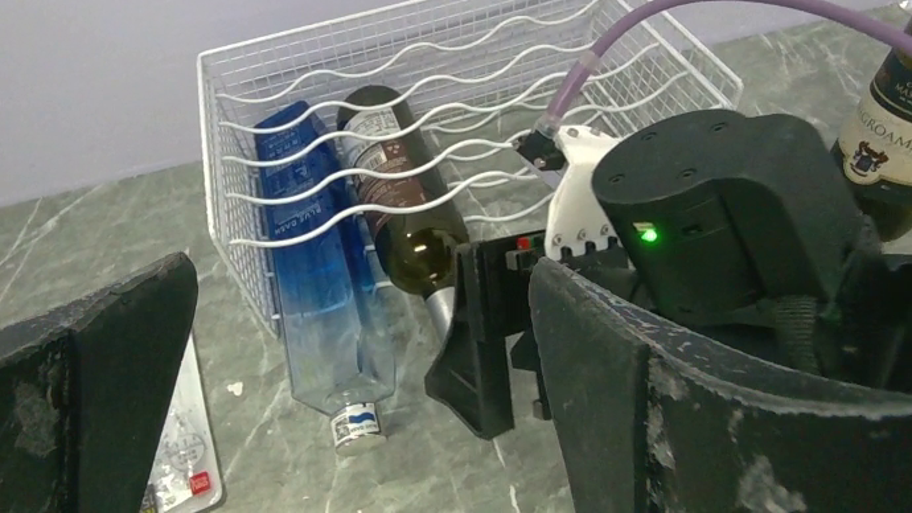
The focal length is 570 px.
my fingertips and the dark green wine bottle @ (419,250), less than 68 centimeters apart?
Yes

